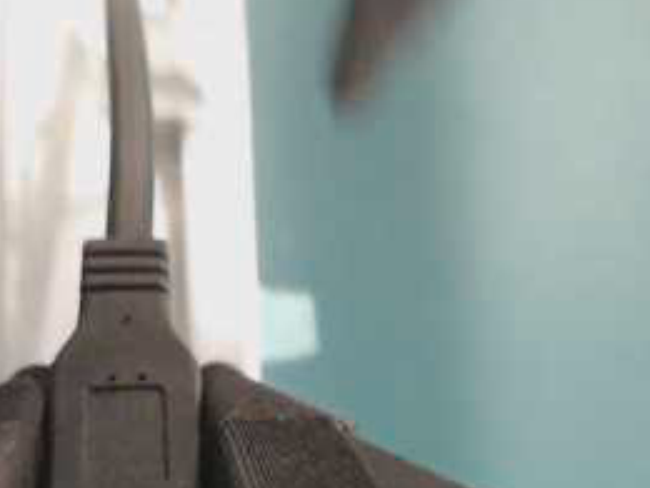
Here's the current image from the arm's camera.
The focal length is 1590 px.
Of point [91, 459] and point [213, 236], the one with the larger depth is point [213, 236].
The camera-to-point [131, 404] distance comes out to 151 millimetres.
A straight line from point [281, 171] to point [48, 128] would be 45 millimetres long.
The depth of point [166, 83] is 268 millimetres.
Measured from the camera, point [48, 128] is 278 millimetres away.
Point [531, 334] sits 288 millimetres from the camera.
